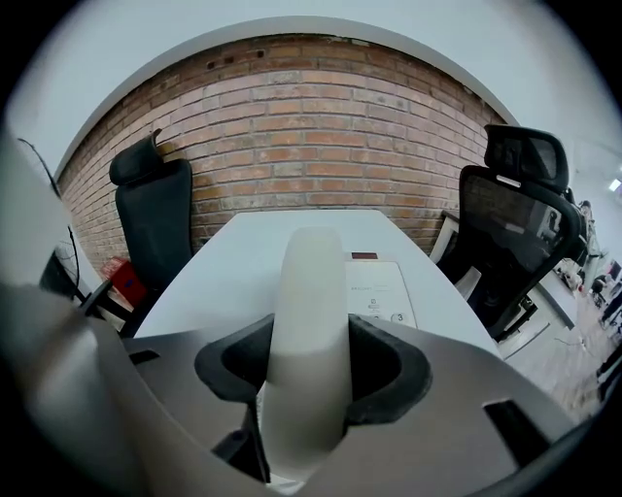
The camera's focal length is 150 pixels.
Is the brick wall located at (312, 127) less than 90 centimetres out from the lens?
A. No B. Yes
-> B.
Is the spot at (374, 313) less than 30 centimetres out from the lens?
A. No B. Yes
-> B.
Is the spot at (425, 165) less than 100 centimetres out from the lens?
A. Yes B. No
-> A.
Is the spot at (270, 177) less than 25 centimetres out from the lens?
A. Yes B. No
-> B.
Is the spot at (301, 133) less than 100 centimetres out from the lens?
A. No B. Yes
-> B.
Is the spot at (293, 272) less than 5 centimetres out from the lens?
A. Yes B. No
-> B.
